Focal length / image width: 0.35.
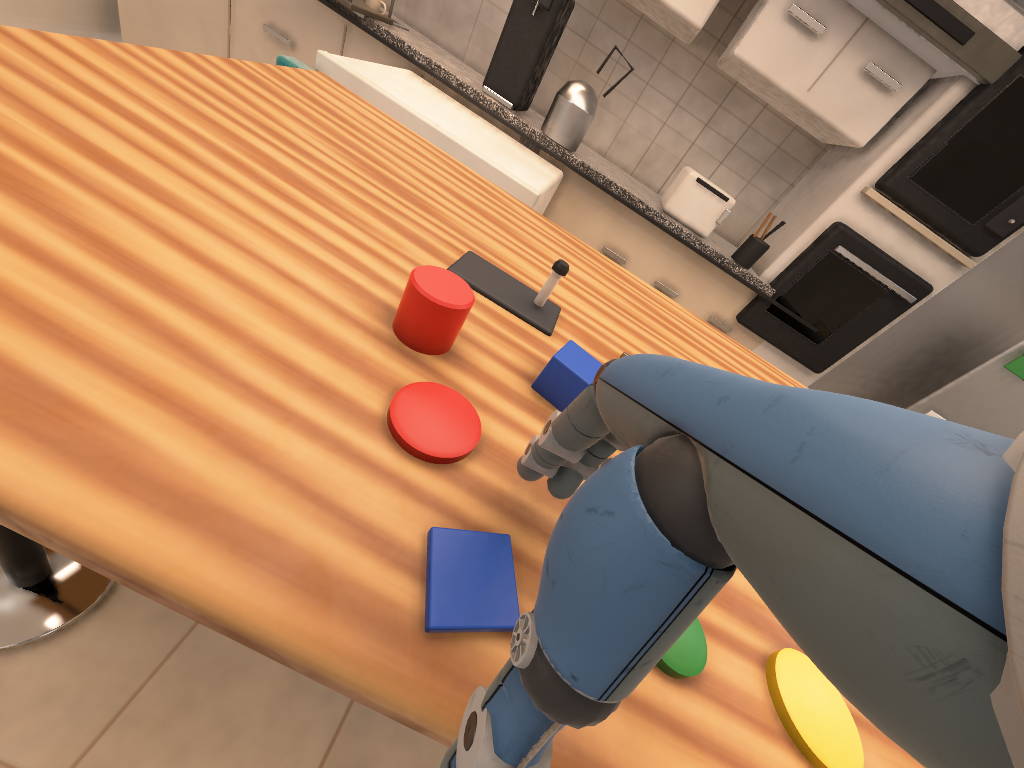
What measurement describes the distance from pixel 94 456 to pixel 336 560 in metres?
0.148

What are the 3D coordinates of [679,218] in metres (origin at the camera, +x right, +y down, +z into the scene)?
(0.911, -0.900, 2.116)

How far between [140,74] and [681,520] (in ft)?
2.752

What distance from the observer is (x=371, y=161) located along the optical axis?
2.314ft

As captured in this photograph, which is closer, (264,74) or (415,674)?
(415,674)

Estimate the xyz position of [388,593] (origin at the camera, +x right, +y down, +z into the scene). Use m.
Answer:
(-0.078, 0.133, 0.246)

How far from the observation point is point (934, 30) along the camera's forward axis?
1.492 meters

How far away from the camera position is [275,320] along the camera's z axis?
0.353m

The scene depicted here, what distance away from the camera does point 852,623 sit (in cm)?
6.3

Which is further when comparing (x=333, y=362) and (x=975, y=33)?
(x=975, y=33)

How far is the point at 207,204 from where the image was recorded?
416 mm

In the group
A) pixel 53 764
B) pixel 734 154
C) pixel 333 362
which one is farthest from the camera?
pixel 734 154

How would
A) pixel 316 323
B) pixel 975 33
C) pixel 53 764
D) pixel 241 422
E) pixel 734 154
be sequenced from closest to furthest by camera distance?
1. pixel 241 422
2. pixel 316 323
3. pixel 53 764
4. pixel 975 33
5. pixel 734 154

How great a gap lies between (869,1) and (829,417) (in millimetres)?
2501

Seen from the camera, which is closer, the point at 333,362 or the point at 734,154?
the point at 333,362

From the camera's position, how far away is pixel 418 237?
1.941 feet

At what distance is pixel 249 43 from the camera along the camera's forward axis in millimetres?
2167

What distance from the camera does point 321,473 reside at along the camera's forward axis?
278 millimetres

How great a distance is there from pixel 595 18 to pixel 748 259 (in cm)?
165.5

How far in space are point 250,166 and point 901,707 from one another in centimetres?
68.6

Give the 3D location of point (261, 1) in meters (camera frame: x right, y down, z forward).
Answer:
(-1.317, -2.011, 2.044)

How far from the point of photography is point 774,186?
2473 millimetres

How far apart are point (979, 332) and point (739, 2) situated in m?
2.048
